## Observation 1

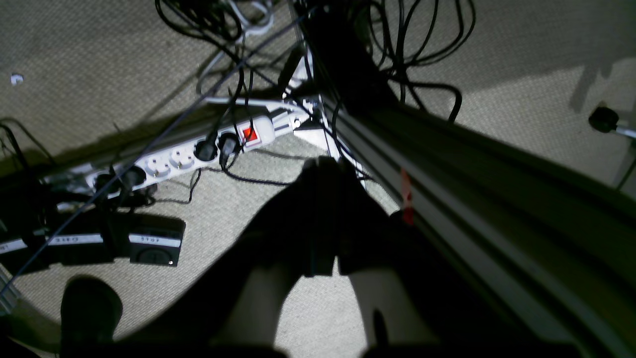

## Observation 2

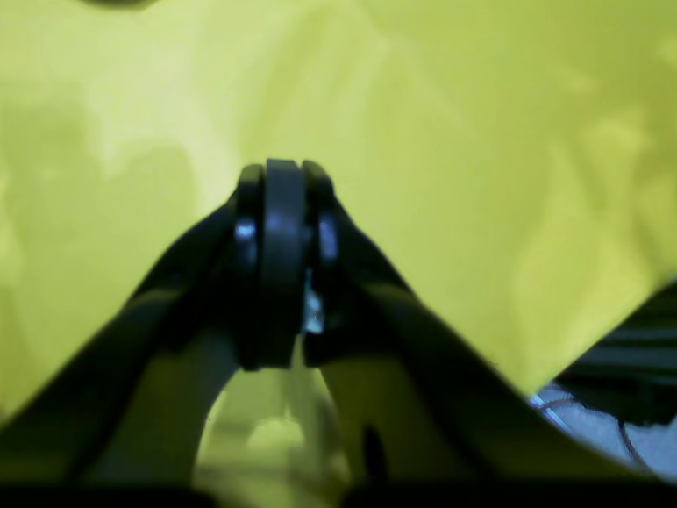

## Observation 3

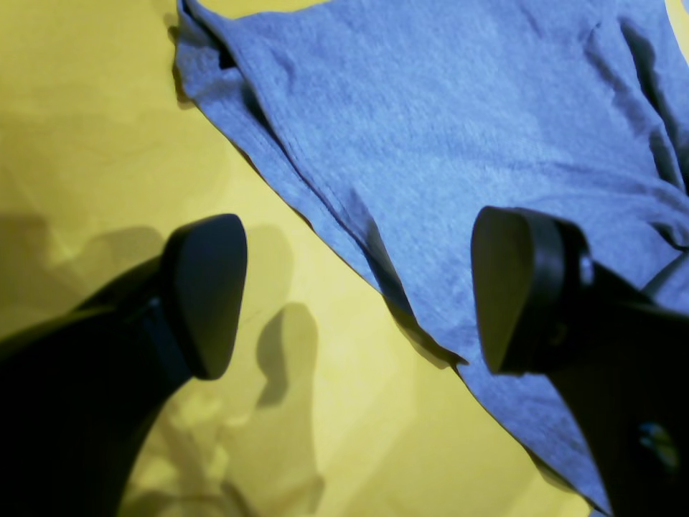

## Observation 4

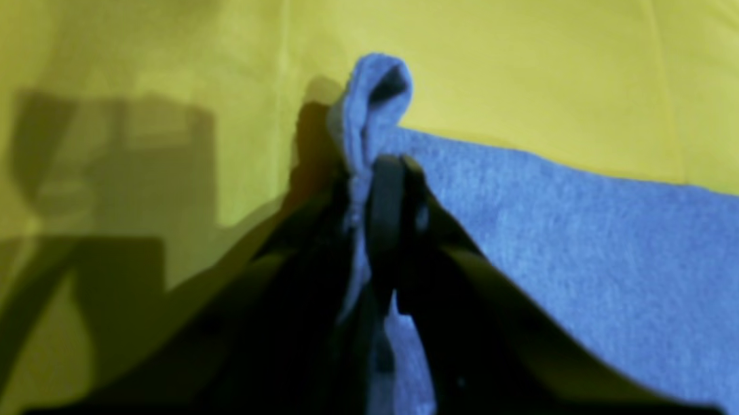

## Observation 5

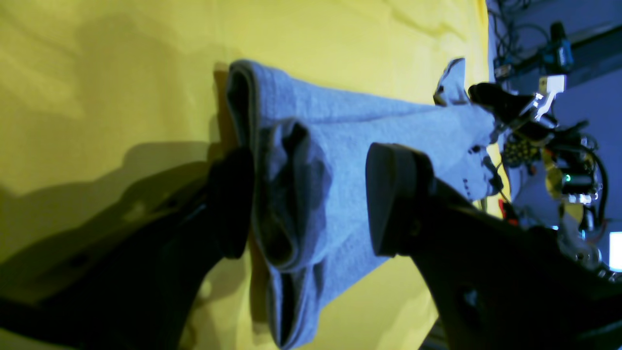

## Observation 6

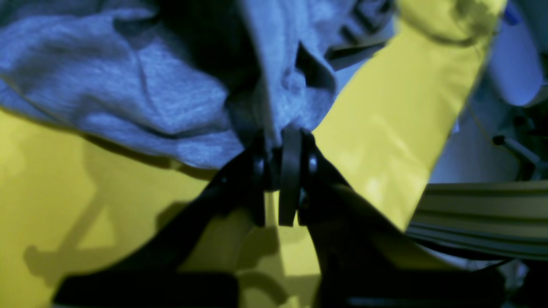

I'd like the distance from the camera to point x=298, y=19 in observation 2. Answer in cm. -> About 25.0 centimeters.
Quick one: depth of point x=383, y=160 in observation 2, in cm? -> About 24.6 centimeters.
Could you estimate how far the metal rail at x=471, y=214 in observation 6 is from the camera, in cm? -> About 25.3 centimeters.
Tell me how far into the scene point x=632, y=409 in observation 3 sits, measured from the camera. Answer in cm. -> About 5.9 centimeters.
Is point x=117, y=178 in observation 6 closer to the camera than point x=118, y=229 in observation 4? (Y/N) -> N.
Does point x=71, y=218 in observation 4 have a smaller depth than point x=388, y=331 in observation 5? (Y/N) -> Y.
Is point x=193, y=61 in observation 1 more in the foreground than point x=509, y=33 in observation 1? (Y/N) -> Y.
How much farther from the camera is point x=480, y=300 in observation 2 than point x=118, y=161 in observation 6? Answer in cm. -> 11.0 centimeters.
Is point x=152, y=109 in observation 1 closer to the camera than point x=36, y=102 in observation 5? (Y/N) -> N.
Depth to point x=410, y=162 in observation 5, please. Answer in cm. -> About 8.1 centimeters.
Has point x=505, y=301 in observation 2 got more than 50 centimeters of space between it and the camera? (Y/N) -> N.
